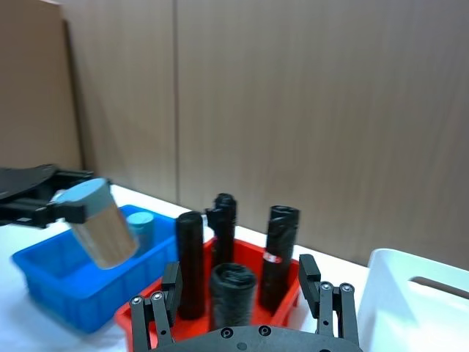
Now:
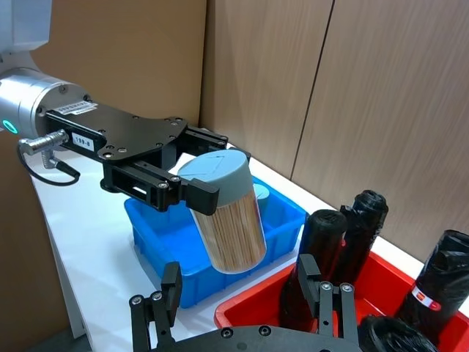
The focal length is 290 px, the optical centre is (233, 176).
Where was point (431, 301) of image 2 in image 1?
[275, 257]
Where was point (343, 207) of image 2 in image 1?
[207, 210]
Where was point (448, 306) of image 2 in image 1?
[284, 257]
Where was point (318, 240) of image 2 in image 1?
[185, 235]
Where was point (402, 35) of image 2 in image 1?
[228, 81]
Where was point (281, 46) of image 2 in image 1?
[145, 96]
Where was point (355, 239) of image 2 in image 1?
[222, 232]
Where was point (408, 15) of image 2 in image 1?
[227, 67]
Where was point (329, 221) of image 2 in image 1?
[189, 218]
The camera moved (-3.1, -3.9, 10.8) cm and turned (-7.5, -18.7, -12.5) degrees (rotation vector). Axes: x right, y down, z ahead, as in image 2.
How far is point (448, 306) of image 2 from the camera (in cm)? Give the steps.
In image 1: (284, 257)
Lens distortion: small
With the camera's turn undone = (284, 257) rotated by (7.5, 18.7, 12.5) degrees = (370, 244)
Disparity in x = 370 - 448 = -78 px
Pixels from centre = 370 - 233 = 137 px
Depth = (focal length * move right - pixels from centre * move ahead) / disparity = (290 * (-3.1) - 137 * 10.8) / (-78) = (-899 - 1479.6) / (-78) = -2378.6 / (-78) = 30.5 cm
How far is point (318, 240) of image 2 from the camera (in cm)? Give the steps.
In image 1: (185, 235)
Lens distortion: small
With the camera's turn undone = (185, 235) rotated by (7.5, 18.7, 12.5) degrees = (273, 195)
Disparity in x = 273 - 318 = -45 px
Pixels from centre = 273 - 233 = 40 px
Depth = (focal length * move right - pixels from centre * move ahead) / disparity = (290 * (-3.1) - 40 * 10.8) / (-45) = (-899 - 432) / (-45) = -1331 / (-45) = 29.6 cm
